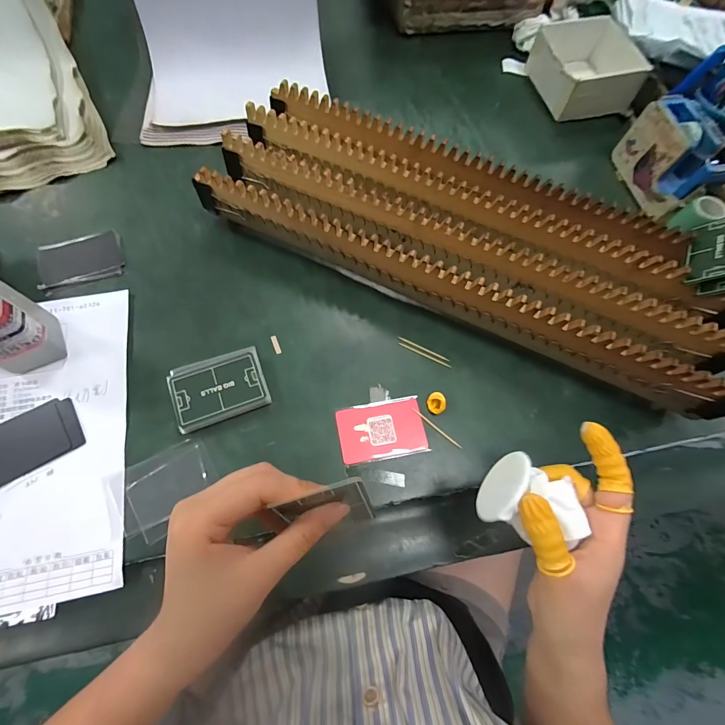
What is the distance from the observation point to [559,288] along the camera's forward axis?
37.3 centimetres

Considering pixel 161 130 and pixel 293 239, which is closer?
pixel 293 239

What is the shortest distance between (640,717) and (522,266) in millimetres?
1215

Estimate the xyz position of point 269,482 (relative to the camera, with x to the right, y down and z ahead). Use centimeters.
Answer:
(-5.1, 6.6, 19.2)

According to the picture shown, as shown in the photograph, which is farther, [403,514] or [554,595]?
[403,514]

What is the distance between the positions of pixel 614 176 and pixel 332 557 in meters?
0.620

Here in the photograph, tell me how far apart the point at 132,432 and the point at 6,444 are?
11.1cm

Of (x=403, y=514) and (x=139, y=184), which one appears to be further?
(x=139, y=184)

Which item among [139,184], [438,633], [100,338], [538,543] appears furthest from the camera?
[139,184]

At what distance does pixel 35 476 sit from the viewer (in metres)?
0.317

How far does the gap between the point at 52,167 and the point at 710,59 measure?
0.854 metres

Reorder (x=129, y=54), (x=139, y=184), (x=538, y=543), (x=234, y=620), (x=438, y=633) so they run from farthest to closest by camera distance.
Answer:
(x=129, y=54) → (x=139, y=184) → (x=438, y=633) → (x=538, y=543) → (x=234, y=620)

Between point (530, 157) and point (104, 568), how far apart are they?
707 mm

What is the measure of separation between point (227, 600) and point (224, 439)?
0.177 m

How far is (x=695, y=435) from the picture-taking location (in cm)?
38.5

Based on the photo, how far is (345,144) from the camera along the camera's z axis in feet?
1.336

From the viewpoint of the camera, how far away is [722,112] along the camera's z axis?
0.483 metres

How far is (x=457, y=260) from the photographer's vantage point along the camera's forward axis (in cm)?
39.6

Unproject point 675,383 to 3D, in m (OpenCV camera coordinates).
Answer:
(0.290, 0.020, 0.337)

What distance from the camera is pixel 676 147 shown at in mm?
442

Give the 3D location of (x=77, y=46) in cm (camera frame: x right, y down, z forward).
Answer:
(-44.5, -49.3, 55.4)

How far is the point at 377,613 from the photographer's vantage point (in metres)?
0.329

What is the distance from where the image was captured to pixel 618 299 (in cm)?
35.6
